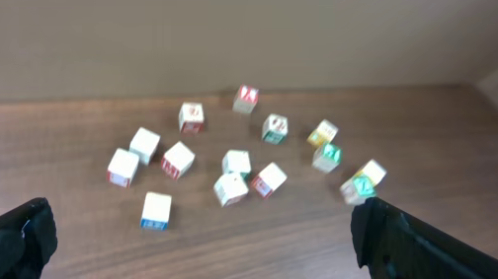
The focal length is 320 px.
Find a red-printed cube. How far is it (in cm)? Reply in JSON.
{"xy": [268, 180], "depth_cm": 43.0}
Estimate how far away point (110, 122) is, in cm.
45.7
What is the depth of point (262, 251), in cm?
39.7
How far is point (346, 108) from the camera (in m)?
0.614
